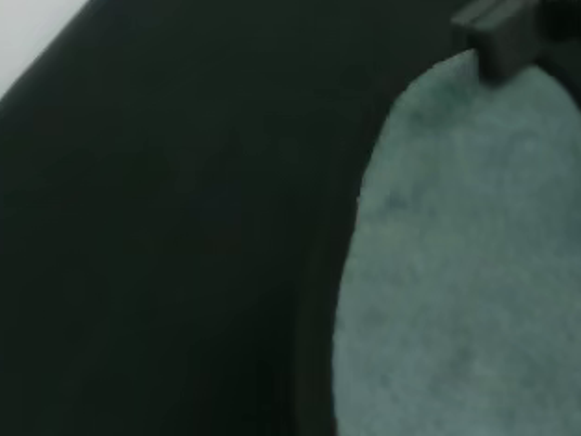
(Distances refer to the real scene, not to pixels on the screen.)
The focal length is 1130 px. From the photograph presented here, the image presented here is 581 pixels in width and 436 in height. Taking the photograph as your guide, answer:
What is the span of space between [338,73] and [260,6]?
0.278ft

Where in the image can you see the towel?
[576, 357]

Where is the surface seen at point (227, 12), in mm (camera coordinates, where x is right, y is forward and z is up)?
(-36, 653, 119)

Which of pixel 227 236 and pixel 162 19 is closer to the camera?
pixel 227 236

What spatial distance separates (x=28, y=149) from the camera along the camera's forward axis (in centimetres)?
55.0

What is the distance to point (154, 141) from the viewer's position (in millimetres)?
553

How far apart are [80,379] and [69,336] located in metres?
0.025

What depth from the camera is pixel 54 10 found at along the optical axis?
0.624m

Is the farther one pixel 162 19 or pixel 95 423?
pixel 162 19

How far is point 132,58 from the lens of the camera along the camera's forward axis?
616mm

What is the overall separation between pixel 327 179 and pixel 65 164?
0.126 metres

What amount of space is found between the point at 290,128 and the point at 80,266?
5.33 inches

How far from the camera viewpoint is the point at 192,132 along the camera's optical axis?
1.830 feet

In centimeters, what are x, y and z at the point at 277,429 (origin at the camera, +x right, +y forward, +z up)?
(-0.5, 40.8, -7.7)

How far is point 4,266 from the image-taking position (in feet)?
1.582

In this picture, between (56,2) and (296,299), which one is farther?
(56,2)

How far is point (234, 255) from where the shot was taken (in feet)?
1.590

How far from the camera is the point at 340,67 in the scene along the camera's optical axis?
1.980 feet
